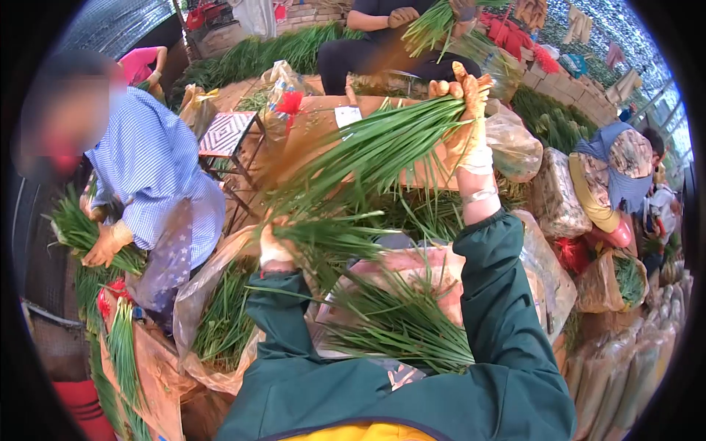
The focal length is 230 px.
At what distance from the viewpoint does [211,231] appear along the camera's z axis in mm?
598

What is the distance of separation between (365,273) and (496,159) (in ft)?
3.037

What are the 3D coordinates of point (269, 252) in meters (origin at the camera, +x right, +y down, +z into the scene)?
(-0.159, 0.060, 0.394)

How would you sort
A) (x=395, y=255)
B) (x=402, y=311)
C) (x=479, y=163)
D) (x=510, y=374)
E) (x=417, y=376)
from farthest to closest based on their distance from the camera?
(x=395, y=255), (x=402, y=311), (x=417, y=376), (x=479, y=163), (x=510, y=374)

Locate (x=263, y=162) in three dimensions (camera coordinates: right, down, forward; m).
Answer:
(-0.482, -0.296, 1.083)

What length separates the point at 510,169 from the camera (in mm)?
946

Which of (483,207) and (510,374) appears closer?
(510,374)

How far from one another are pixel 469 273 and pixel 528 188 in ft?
3.783

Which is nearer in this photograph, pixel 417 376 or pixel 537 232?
pixel 417 376

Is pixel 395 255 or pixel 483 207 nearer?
pixel 483 207

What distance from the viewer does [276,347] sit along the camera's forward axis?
324 mm

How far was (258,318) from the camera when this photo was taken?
345 mm

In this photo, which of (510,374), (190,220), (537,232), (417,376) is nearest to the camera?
(510,374)

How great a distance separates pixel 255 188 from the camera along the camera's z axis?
103.3cm

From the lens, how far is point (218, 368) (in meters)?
0.546

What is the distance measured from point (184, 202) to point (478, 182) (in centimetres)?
71.2

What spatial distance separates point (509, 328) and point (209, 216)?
776mm

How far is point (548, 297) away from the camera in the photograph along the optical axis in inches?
24.16

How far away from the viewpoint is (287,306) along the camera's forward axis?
1.169ft

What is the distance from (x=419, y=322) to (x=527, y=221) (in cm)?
73.6

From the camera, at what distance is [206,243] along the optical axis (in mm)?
599

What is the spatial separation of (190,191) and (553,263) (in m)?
1.351

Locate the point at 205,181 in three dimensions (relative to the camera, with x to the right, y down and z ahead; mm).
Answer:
(-497, -126, 621)
